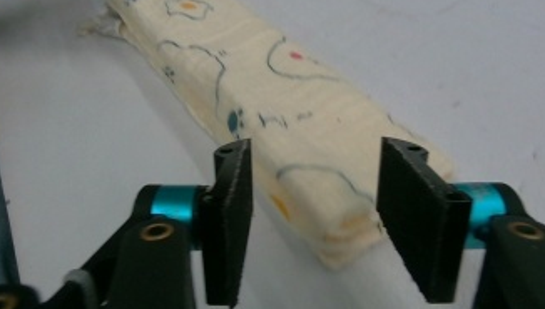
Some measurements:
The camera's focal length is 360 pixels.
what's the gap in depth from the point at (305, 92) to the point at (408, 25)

5.2 cm.

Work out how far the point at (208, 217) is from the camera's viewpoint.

7.1 cm.

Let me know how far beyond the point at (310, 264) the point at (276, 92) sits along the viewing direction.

2.7 cm.

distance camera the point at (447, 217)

6.9 cm.

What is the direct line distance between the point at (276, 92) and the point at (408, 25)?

11.0 cm.

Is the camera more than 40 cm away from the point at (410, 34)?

No.

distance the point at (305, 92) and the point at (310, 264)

7.9 cm.

